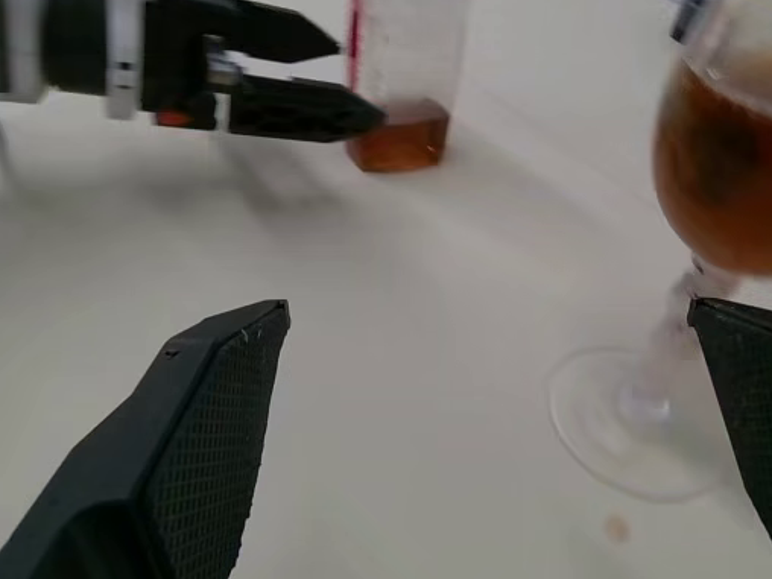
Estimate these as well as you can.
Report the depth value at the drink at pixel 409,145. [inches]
13.1in

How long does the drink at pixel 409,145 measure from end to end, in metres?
0.055m

